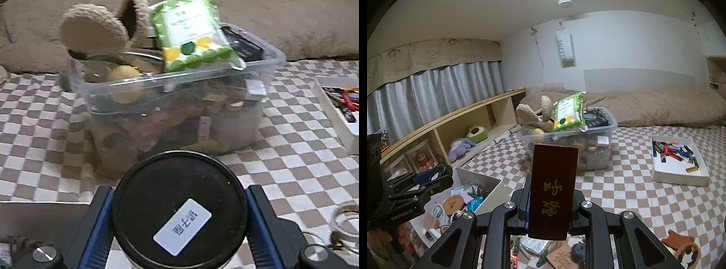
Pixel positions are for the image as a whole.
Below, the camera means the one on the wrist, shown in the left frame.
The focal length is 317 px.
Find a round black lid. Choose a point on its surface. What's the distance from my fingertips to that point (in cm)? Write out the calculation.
Where the fingertips would meet: at (176, 196), depth ≈ 13.1 cm
Round black lid: at (179, 216), depth ≈ 10.4 cm
Forward = object depth − fingertip depth = 10.4 − 13.1 = -2.7 cm
Right of the fingertips ≈ 0.1 cm
Down from the fingertips ≈ 0.0 cm
Distance = √(forward² + right² + down²) = √((-2.7)² + 0.1² + 0.0²) = 2.7 cm
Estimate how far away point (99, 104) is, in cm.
48.8
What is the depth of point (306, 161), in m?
0.58
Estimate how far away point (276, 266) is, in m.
0.07
